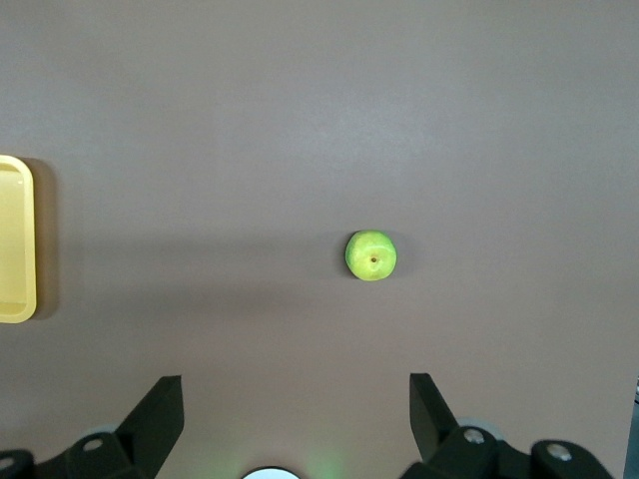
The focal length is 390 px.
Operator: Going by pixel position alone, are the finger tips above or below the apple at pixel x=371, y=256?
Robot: In the camera image, the finger tips are below the apple at pixel x=371, y=256.
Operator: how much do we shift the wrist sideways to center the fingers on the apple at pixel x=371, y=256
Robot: The lateral offset of the apple at pixel x=371, y=256 from the gripper fingertips is 3.6 in right.
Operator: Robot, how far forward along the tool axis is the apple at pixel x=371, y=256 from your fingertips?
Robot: Along where the gripper points, the separation between its tips and the apple at pixel x=371, y=256 is 16.9 in.
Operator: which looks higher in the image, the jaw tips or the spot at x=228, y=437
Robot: In the image, the jaw tips appear higher than the spot at x=228, y=437.
